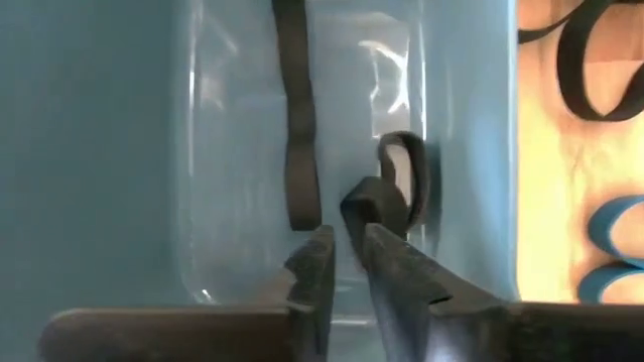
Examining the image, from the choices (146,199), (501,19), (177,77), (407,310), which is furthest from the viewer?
(177,77)

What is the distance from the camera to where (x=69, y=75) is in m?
0.13

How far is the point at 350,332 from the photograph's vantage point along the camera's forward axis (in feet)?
0.59

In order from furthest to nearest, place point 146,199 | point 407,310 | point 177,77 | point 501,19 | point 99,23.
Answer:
point 177,77, point 146,199, point 99,23, point 501,19, point 407,310

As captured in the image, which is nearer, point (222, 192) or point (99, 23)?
point (99, 23)

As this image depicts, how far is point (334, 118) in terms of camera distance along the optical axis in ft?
0.63

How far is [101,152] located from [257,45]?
10.3cm

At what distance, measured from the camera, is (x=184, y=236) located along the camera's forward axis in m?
0.20

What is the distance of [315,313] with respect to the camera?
0.05 metres

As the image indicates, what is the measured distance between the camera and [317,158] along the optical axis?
0.631ft

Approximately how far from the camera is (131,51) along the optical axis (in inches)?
6.52

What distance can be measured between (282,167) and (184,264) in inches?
3.20

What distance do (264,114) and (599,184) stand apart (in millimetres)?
193

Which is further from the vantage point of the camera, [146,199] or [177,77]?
[177,77]

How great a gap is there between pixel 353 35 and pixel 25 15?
0.481 ft

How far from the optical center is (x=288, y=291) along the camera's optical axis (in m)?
0.06

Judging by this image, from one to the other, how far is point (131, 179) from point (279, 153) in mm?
79

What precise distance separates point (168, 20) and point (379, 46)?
4.86 inches

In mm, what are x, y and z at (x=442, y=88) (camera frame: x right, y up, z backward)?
(67, 51, -180)

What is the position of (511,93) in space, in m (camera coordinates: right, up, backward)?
(0.067, 0.031, -0.114)

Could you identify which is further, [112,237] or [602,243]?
[602,243]

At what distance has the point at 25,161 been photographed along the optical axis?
117mm

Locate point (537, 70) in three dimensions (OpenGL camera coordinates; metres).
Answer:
(0.122, 0.063, -0.183)
